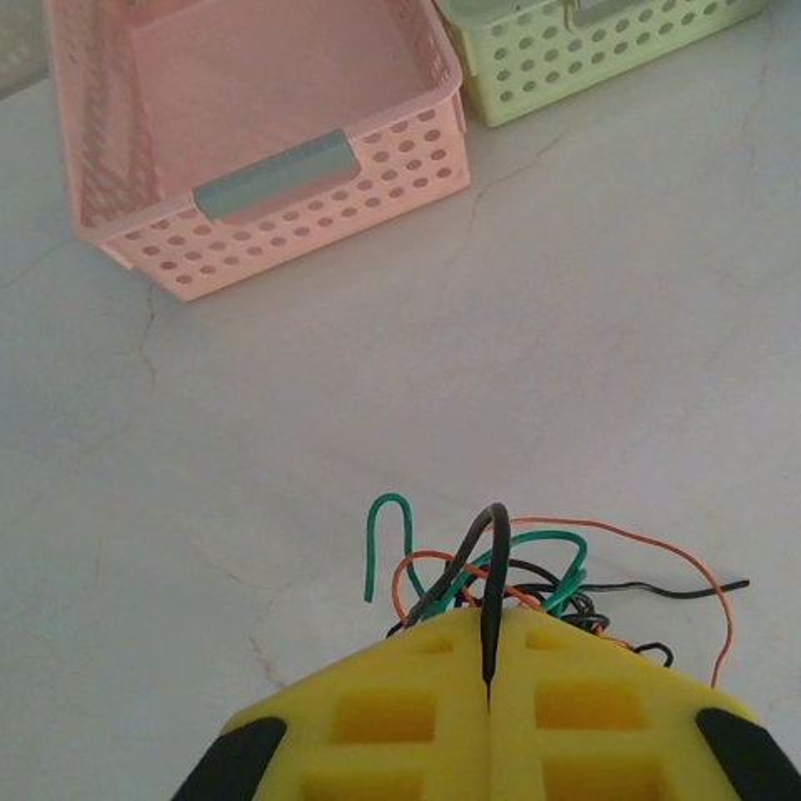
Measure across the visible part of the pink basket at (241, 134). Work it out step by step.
Real size ≈ 21.1 cm
Opposite edges: (65, 150), (464, 150)
Size in pixels = 464 - 65 = 399 px
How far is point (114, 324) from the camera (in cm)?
40.1
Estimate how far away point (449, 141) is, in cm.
35.0
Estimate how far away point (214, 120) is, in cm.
44.6
